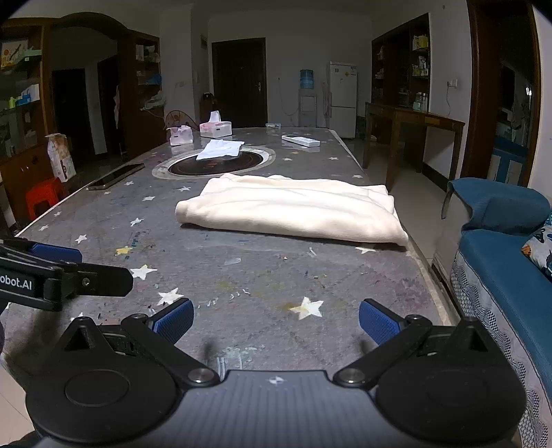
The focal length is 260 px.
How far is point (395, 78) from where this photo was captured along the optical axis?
3396mm

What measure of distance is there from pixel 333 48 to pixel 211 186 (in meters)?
4.950

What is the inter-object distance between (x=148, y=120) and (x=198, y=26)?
2.004 m

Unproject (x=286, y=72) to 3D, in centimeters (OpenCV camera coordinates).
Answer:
(19.9, -311.6, 409.0)

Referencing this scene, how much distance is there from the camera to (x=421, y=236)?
1.575 meters

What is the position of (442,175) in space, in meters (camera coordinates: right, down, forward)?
(1.785, -0.681, 2.280)

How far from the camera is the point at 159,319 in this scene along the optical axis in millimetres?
93

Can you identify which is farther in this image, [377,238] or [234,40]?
[234,40]

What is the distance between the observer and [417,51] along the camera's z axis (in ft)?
7.456

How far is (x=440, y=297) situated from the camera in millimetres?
199

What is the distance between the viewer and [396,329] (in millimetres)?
93

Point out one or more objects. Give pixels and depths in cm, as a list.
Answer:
- bag [61,162]: 155.8 cm

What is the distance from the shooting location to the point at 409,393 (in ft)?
0.144

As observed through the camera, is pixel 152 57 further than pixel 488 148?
Yes

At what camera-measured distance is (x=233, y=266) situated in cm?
24.9

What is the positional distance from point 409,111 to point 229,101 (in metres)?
3.667

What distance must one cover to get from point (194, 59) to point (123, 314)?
464.6cm

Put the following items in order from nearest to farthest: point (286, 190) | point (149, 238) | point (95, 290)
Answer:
point (95, 290)
point (149, 238)
point (286, 190)
